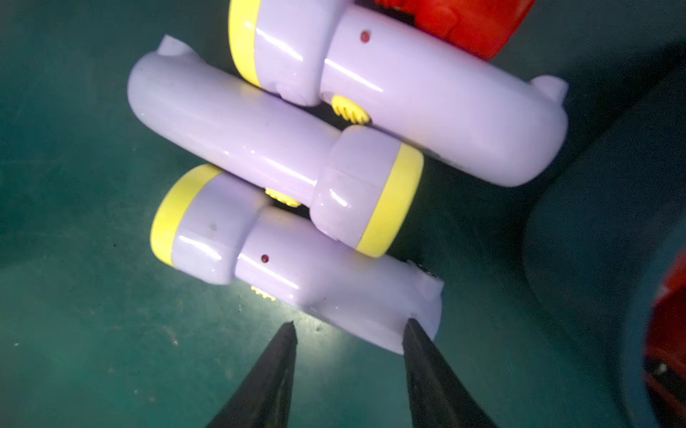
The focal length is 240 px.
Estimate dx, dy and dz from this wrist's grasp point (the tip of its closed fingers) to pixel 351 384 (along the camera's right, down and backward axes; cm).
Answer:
(0.6, 5.2, -5.3)

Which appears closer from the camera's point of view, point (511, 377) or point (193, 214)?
point (193, 214)

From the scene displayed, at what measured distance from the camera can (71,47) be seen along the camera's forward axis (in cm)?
13.4

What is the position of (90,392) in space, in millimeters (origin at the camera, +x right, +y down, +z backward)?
(-180, 125, -172)

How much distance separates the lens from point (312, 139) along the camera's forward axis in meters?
0.095

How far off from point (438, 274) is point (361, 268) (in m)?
0.054

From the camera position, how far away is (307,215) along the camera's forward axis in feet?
0.398

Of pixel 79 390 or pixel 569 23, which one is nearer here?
pixel 569 23

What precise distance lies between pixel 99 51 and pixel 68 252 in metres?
0.119

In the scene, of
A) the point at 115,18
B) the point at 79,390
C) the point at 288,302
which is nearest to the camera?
the point at 288,302

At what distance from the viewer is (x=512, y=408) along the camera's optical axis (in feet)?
0.455

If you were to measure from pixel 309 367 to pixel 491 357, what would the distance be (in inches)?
4.18

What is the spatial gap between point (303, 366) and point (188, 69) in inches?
6.27

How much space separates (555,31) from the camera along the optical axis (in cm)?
10.8

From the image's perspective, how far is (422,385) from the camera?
76 mm

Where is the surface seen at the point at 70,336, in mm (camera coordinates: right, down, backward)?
(-188, 84, -166)

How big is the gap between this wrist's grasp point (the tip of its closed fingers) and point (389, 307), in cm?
2.3

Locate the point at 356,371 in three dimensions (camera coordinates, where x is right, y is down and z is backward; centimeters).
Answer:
(0.9, 9.4, -14.6)

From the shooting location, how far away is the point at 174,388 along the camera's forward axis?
16.4 centimetres

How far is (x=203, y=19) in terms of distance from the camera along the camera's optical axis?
12.4 centimetres

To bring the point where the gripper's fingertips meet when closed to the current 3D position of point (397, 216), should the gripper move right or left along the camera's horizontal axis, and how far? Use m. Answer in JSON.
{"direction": "right", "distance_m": 0.019}

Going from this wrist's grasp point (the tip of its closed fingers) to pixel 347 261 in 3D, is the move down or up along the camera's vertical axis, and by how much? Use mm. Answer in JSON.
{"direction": "up", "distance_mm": 29}

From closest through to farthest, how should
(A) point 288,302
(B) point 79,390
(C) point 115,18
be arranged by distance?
(A) point 288,302, (C) point 115,18, (B) point 79,390

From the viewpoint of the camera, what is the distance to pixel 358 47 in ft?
0.277

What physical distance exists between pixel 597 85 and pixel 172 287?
248 millimetres

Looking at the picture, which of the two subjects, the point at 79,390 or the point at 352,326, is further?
the point at 79,390

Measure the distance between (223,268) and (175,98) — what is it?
0.067 m
